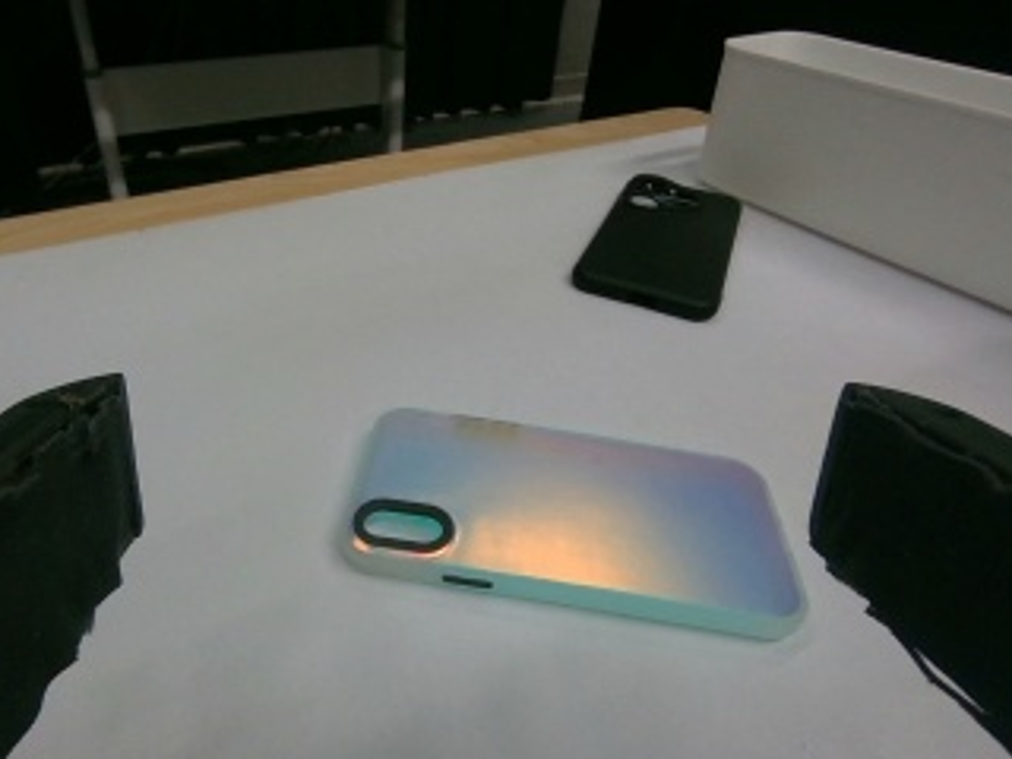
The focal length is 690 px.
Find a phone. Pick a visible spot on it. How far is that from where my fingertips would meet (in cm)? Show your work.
Where the fingertips would meet: at (473, 420), depth: about 11.2 cm
Phone: at (596, 523), depth: about 22.5 cm
Ahead = object depth - fingertip depth = 22.5 - 11.2 = 11.3 cm
Right of the fingertips: about 5.1 cm
Down from the fingertips: about 4.1 cm
Straight-line distance = sqrt(ahead^2 + right^2 + down^2) = sqrt(11.3^2 + 5.1^2 + 4.1^2) = 13.1 cm
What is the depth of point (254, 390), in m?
0.285
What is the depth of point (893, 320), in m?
0.359
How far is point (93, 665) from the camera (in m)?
0.187
